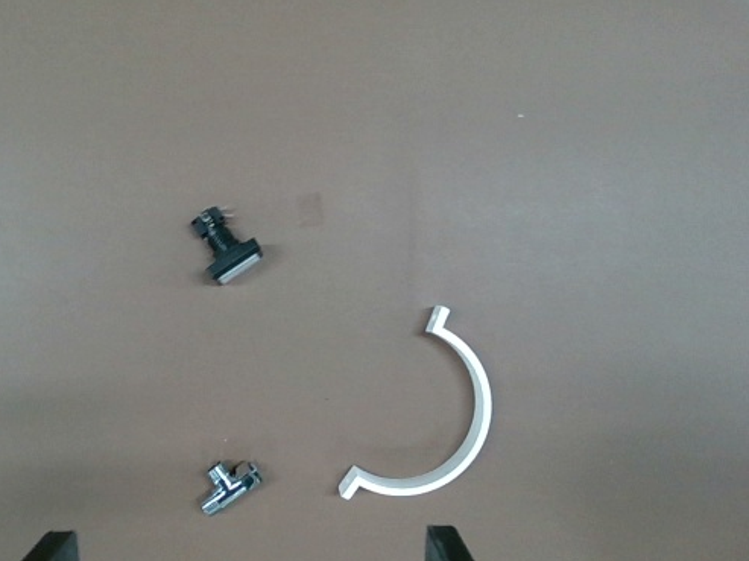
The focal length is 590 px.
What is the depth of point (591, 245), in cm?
54.9
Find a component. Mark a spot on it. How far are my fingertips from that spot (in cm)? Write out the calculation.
Where the fingertips would meet: at (254, 542), depth ≈ 16.4 cm
Component: at (234, 256), depth ≈ 50.7 cm
Forward = object depth − fingertip depth = 50.7 − 16.4 = 34.3 cm
Right of the fingertips ≈ -3.9 cm
Down from the fingertips ≈ -11.7 cm
Distance = √(forward² + right² + down²) = √(34.3² + (-3.9)² + (-11.7)²) = 36.4 cm
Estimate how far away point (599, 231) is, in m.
0.55
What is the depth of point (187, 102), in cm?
52.9
